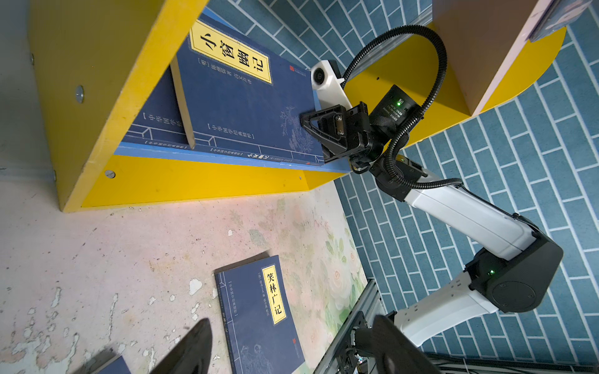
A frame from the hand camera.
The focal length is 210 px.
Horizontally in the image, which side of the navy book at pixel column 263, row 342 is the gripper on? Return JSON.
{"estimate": "right"}
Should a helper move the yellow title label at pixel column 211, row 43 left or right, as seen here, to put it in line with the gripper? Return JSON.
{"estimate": "right"}
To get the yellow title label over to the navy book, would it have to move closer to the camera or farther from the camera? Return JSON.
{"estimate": "farther"}
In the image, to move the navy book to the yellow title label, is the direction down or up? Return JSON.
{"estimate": "up"}
